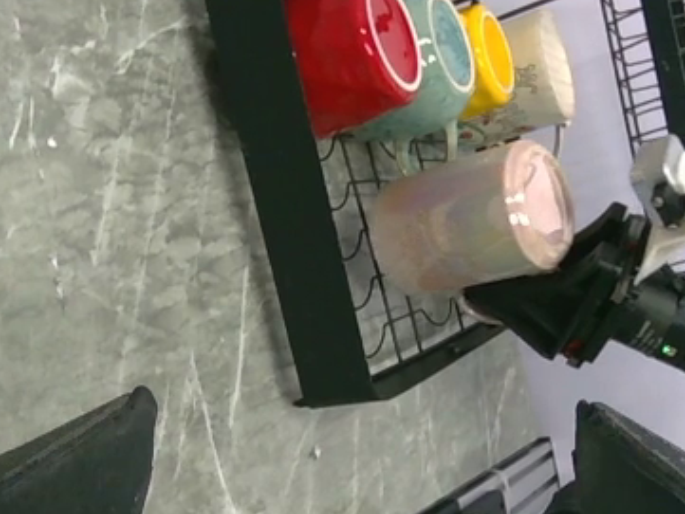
Which of the image's two halves, left or right, should you print if you want the teal cup in the print?
Right.
Would turning the camera to the right make the teal cup drift toward the edge of the frame?
No.
